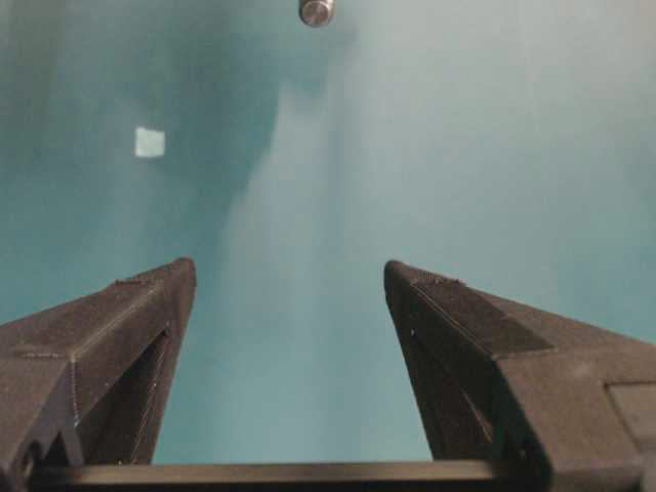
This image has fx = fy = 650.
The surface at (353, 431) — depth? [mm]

248

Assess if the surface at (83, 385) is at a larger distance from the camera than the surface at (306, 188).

No.

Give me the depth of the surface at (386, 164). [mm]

281

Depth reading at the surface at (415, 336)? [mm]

145

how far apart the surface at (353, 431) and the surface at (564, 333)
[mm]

155

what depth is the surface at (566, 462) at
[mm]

74

